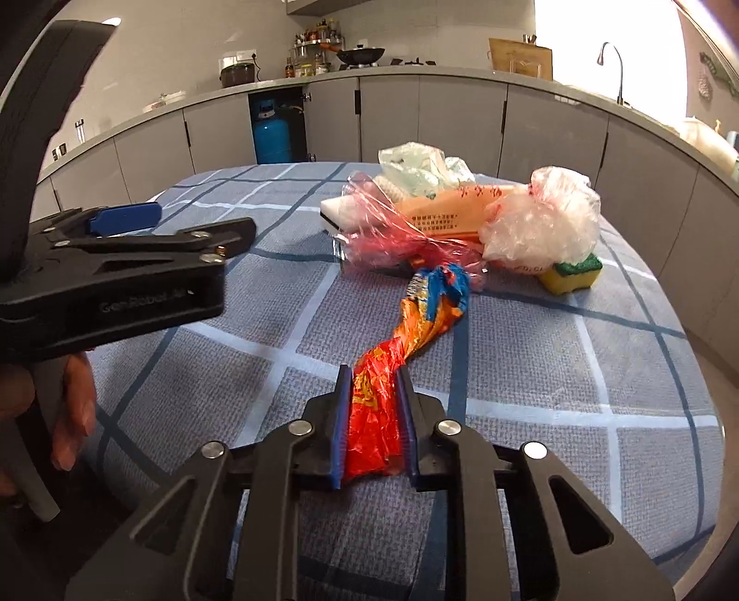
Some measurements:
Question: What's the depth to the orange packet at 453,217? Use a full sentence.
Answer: The z-distance from the camera to the orange packet at 453,217 is 21.8 cm.

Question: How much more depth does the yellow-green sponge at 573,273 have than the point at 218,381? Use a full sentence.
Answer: Along the optical axis, the yellow-green sponge at 573,273 lies beyond the point at 218,381 by 3.8 cm.

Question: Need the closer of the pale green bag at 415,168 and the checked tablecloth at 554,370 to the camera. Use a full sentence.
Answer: Depth-wise, of the pale green bag at 415,168 and the checked tablecloth at 554,370, the nearer is the checked tablecloth.

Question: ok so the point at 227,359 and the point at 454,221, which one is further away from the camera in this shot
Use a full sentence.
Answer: Of the pair the point at 227,359 and the point at 454,221, the one farther out is the point at 454,221.

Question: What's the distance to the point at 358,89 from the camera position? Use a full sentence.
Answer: From the lens, the point at 358,89 is about 123.2 cm away.

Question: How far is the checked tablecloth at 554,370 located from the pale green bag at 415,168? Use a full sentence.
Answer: The Euclidean distance from the checked tablecloth at 554,370 to the pale green bag at 415,168 measures 20.2 cm.

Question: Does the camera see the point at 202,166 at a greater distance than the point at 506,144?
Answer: yes

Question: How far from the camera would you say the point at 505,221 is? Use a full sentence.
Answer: Looking through the camera, the point at 505,221 is about 18.5 cm away.

